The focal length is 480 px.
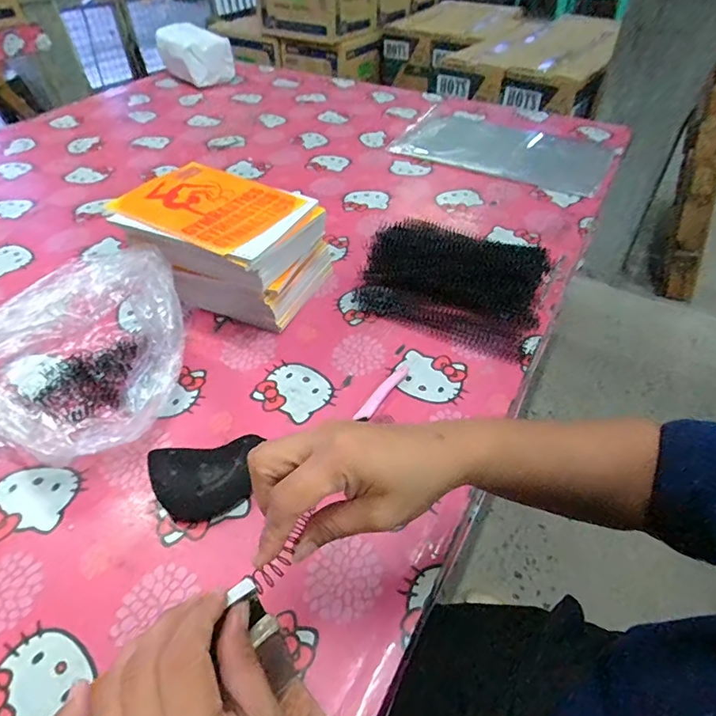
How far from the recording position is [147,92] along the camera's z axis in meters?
1.22

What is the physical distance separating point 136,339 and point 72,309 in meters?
0.07

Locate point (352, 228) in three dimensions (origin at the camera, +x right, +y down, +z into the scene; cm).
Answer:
(-0.9, -20.5, 76.0)

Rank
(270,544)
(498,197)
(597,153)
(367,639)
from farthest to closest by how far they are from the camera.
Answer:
(597,153) > (498,197) > (367,639) > (270,544)

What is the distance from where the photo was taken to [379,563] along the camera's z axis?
1.297 feet

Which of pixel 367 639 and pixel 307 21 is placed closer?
pixel 367 639

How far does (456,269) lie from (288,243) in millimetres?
213

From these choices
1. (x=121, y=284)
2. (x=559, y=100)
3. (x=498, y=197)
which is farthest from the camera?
(x=559, y=100)

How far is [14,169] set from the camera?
91.9cm

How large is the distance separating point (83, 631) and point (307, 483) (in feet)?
0.86

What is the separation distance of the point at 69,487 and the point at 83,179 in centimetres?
67.8

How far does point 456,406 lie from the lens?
20.06 inches

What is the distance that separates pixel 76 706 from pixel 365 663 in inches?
8.12

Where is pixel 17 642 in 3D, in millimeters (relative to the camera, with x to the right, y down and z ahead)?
(-255, 214, 357)

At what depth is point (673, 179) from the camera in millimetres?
1766

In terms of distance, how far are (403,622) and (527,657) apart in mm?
157

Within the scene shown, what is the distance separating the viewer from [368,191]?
840 millimetres

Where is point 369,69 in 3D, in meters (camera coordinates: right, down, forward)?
(0.054, -1.386, 2.322)

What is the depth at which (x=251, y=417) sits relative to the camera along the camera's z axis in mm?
502

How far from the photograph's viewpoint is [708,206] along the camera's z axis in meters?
2.01

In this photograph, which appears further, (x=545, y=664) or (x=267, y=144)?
(x=267, y=144)

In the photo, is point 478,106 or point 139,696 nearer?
point 139,696

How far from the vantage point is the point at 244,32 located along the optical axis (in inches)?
92.29
